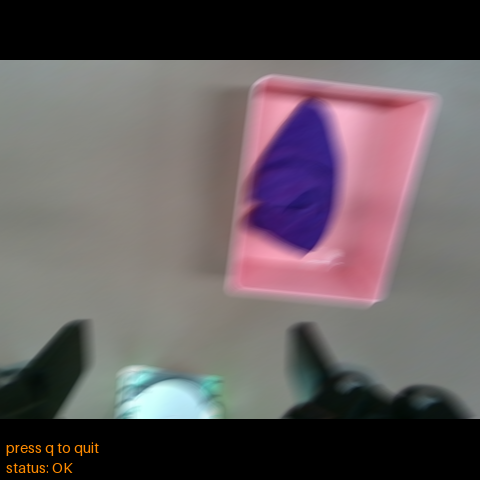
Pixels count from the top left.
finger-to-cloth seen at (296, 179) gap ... 43.3 centimetres
